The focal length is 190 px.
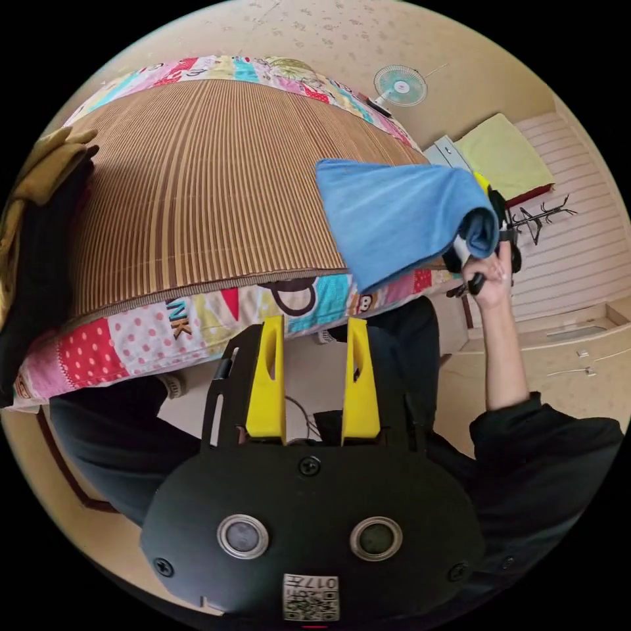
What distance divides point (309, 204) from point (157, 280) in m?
0.262

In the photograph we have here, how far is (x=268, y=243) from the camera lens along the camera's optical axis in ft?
0.778

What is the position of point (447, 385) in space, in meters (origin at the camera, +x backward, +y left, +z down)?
(-1.109, -0.942, 0.462)

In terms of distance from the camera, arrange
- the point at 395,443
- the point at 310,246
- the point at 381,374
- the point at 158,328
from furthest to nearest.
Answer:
1. the point at 310,246
2. the point at 158,328
3. the point at 381,374
4. the point at 395,443

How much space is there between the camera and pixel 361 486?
0.040 meters

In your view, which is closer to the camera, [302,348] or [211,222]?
[211,222]

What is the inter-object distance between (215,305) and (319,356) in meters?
0.789

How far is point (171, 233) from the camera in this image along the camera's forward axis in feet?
0.566

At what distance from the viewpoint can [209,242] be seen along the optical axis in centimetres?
19.7

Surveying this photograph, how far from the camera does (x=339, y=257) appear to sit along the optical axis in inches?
11.58

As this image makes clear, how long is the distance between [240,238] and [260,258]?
1.55 inches

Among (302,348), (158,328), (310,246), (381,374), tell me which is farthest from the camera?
(302,348)

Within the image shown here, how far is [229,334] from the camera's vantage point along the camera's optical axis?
0.221m

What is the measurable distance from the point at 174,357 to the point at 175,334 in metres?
0.033

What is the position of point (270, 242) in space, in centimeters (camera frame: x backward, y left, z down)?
(-23.8, 6.5, -10.9)

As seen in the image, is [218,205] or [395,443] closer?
[395,443]

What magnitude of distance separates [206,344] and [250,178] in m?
0.262

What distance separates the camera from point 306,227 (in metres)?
0.272

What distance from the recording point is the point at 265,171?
0.251 meters

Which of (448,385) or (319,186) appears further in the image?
(448,385)

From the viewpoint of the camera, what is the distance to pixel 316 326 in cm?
30.7

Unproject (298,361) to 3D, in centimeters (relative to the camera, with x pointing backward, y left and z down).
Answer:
(-89.8, 9.2, 19.3)

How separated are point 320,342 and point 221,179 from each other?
812 mm
